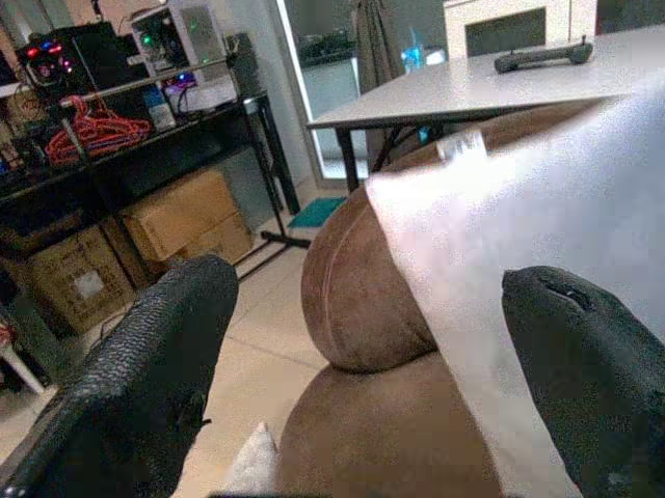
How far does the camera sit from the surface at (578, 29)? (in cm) 117.6 centimetres
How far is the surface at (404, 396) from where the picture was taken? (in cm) 66.3 centimetres
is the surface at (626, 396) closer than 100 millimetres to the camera Yes
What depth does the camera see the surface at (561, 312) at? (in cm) 7.7 centimetres
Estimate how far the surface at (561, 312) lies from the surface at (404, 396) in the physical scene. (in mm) 628 millimetres
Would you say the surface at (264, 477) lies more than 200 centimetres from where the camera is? No
